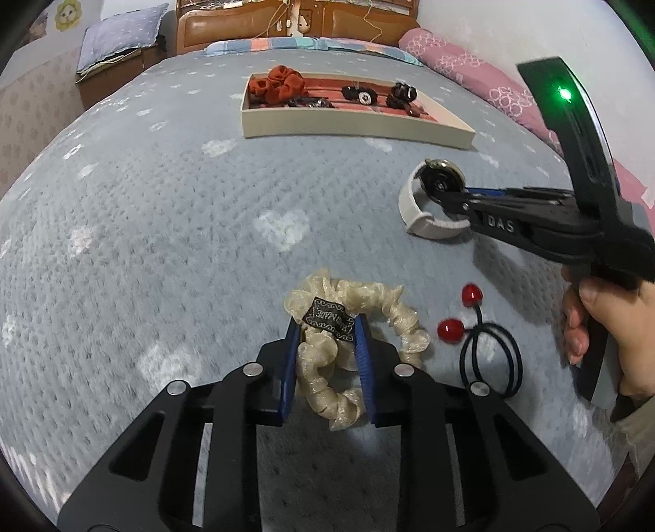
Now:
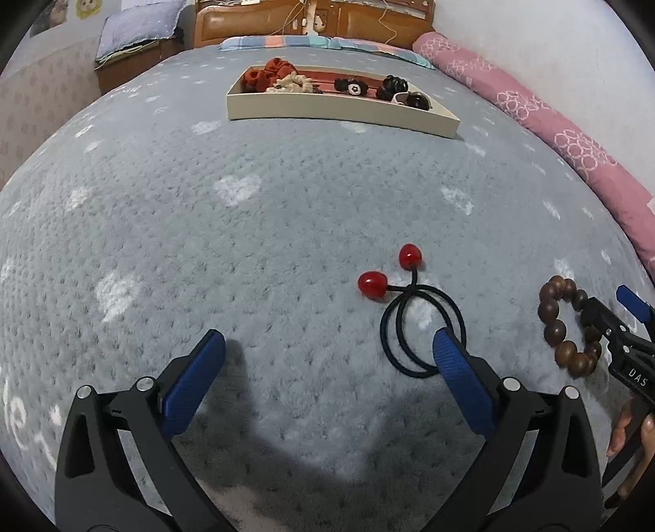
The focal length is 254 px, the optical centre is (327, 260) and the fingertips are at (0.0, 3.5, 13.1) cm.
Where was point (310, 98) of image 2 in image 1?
[331, 113]
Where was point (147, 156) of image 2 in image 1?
[158, 185]
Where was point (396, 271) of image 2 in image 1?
[460, 310]
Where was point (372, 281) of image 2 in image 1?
[451, 329]
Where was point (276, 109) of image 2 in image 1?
[296, 125]
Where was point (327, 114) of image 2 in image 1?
[349, 130]
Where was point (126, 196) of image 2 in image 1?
[143, 239]
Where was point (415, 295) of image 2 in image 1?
[481, 332]
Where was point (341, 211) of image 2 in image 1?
[399, 250]
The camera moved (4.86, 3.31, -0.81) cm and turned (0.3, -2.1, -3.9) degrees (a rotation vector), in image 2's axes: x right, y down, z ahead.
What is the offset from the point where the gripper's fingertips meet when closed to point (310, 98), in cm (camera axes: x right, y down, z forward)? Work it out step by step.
In image 1: (331, 113)
Lens distortion: too large to triangulate
Depth ≈ 26.2 cm
Right of the camera ≈ -2.1 cm
Down from the camera ≈ -19.8 cm
Offset = (right, down, depth) − fingertips = (-2.1, -19.8, 26.2) − (0.0, 3.5, 13.1) = (-2.1, -23.3, 13.1) cm
Between the fingers? no
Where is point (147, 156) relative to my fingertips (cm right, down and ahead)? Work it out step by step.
In image 1: (158, 185)
Lens distortion: too large to triangulate
Depth ≈ 20.8 cm
Right of the camera ≈ -19.7 cm
Down from the camera ≈ -11.5 cm
Offset = (right, down, depth) − fingertips = (-19.7, -11.5, 20.8) − (0.0, 3.5, 13.1) = (-19.7, -15.0, 7.7) cm
Between the fingers? no
